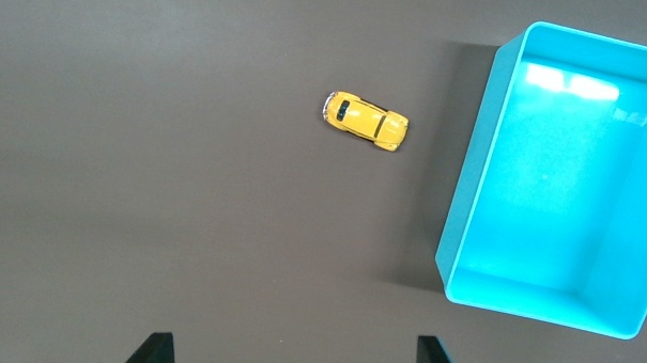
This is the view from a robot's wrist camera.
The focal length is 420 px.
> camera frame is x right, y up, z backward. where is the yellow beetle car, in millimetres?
49, 92, -515
